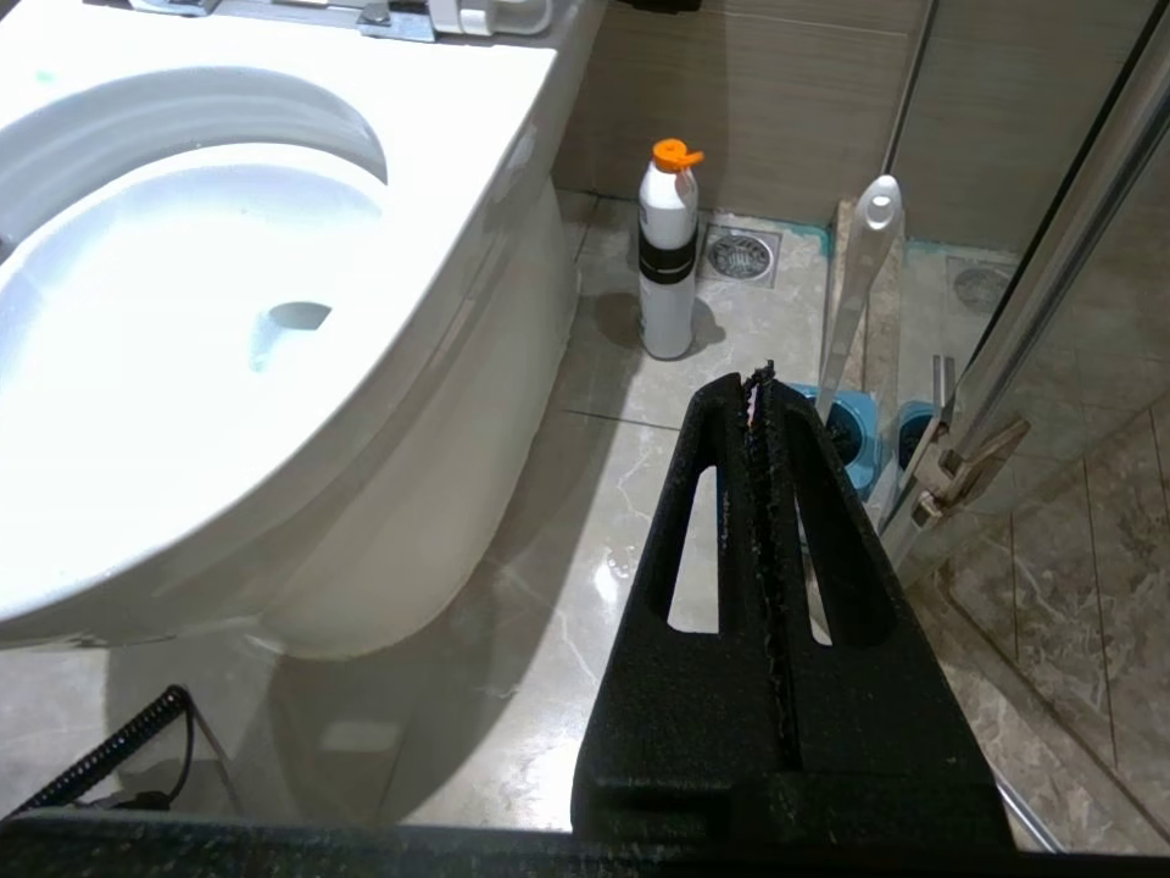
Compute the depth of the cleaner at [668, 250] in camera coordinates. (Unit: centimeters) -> Approx. 78.9 centimeters.
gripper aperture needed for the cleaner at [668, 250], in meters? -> Approx. 0.063 meters.
